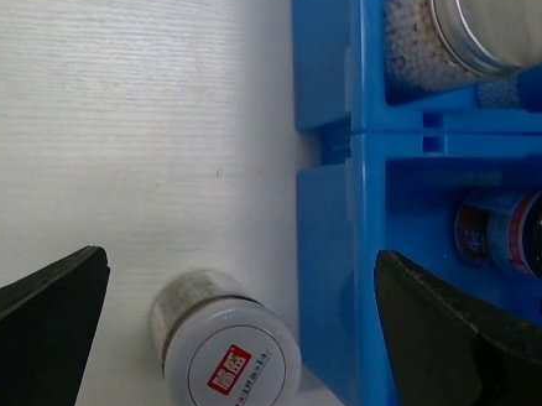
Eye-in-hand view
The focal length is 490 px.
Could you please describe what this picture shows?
Two dark gripper fingers reach over a pale, wood-grained surface where a jar with a whitish, red-marked lid stands beside blue bins holding other containers.
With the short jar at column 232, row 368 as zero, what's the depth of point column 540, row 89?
Estimated 96 millimetres.
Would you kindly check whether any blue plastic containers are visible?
Yes, blue plastic containers are visible.
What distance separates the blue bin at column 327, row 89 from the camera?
259 millimetres, roughly.
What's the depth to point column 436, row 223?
Looks like 351 millimetres.
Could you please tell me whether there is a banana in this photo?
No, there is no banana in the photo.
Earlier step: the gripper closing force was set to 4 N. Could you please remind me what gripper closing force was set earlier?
4 N
